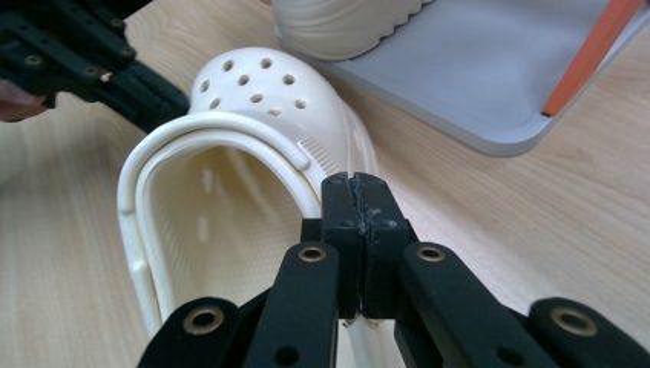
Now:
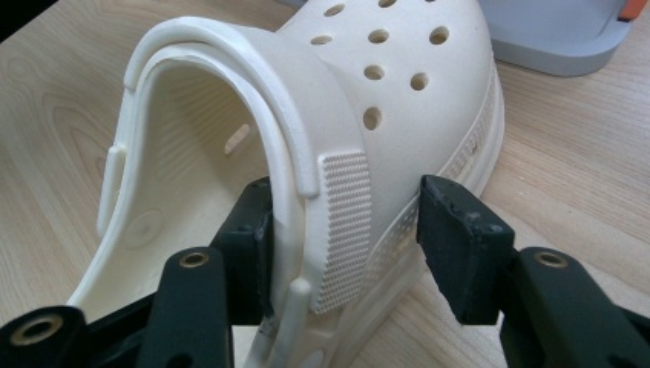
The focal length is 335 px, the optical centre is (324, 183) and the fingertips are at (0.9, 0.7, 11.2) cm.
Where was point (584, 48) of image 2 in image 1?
[507, 136]
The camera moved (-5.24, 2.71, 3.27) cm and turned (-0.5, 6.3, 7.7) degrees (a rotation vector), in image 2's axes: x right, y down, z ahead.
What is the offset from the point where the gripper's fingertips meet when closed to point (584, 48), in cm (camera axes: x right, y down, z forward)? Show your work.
In image 1: (507, 136)
Lens distortion: small
Corrected for the turn = (507, 136) rotated by (0.5, -6.3, -7.7) degrees = (454, 115)
Disparity in x = 454 - 584 = -130 px
Pixels from centre = 454 - 324 = 130 px
Depth = (focal length * move right - pixels from centre * move ahead) / disparity = (335 * (-5.24) - 130 * 3.27) / (-130) = (-1755.4 - 425.1) / (-130) = -2180.5 / (-130) = 16.8 cm
Right of the camera ~ 13.2 cm
Down from the camera ~ -6.9 cm
Offset = (right, down, depth) - fingertips = (13.2, -6.9, 16.8) - (0.9, 0.7, 11.2) = (12.3, -7.6, 5.6) cm
Is that point where the fingertips would close? no
